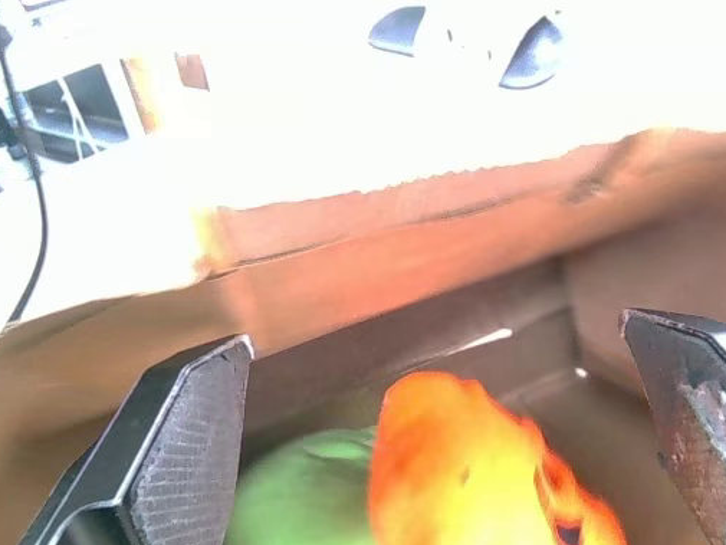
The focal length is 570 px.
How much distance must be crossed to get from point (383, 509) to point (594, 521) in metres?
0.061

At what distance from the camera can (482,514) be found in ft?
0.455

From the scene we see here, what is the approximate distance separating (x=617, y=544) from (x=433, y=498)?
6.2 centimetres

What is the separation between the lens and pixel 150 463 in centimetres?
6.6

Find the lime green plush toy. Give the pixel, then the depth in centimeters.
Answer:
(301, 537), 17.0 centimeters

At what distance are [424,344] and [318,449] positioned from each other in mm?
76

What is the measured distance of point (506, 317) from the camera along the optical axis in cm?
26.1

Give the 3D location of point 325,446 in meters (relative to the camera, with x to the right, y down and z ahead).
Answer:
(-0.013, 0.062, 0.202)

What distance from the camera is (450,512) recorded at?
0.138 m

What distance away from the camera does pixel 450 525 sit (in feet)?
0.449

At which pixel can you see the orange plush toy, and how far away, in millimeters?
(489, 508), 140 millimeters

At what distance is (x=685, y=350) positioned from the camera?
83 millimetres

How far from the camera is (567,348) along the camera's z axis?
25.7 cm

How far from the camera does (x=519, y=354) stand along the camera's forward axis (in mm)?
258

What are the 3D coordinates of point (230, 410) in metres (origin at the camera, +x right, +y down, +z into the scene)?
(-0.022, 0.023, 0.096)

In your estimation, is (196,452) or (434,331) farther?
(434,331)

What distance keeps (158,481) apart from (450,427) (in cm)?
10.1
